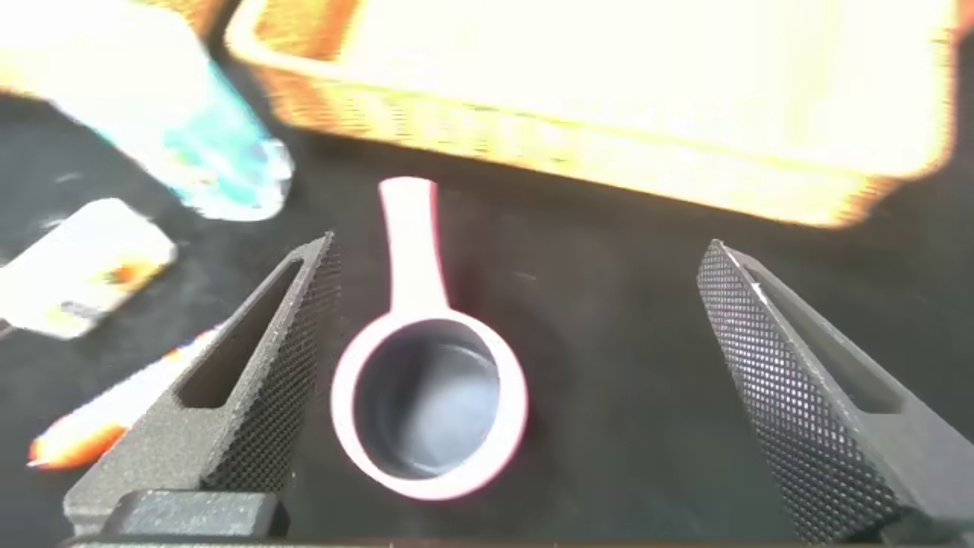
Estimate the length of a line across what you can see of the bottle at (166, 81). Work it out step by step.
Real span ≈ 6.9 cm
Edges: (118, 146), (197, 40)
Span in pixels = √((197 - 118)² + (146 - 40)²) = 132 px
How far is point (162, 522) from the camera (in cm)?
6.2
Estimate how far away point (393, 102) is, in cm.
29.8
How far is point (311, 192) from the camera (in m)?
0.343
